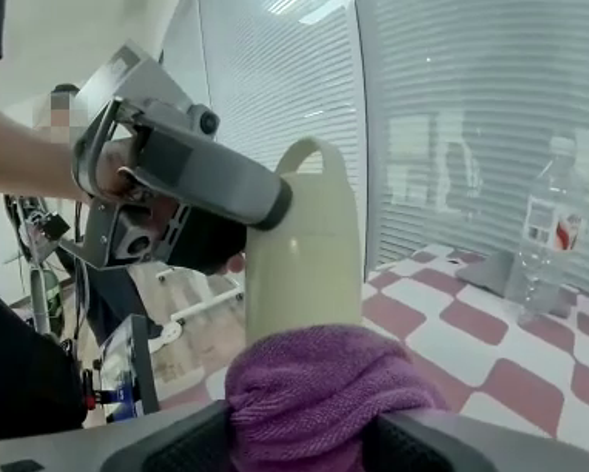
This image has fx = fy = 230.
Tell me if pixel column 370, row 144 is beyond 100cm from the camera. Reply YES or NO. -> NO
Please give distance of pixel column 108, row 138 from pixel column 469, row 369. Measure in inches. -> about 14in
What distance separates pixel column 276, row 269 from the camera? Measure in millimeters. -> about 97mm
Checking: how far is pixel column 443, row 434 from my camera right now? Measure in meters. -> about 0.05m
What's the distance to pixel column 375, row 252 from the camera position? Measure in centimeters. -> about 70cm
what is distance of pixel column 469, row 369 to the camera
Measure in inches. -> about 7in
